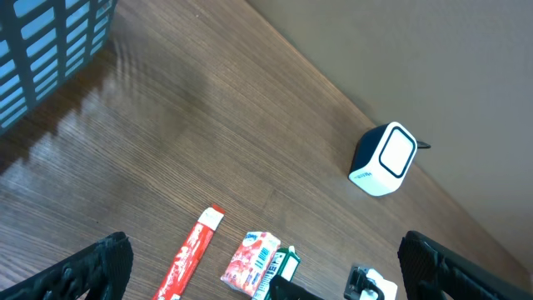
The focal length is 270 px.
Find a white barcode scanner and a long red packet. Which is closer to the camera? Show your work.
White barcode scanner: pixel (387, 145), depth ~ 49.3 cm
Long red packet: pixel (189, 254), depth ~ 32.9 cm
Depths: 32.9 < 49.3
Closer: long red packet
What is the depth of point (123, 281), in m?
0.090
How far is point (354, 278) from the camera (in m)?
0.291
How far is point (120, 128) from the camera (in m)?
0.333
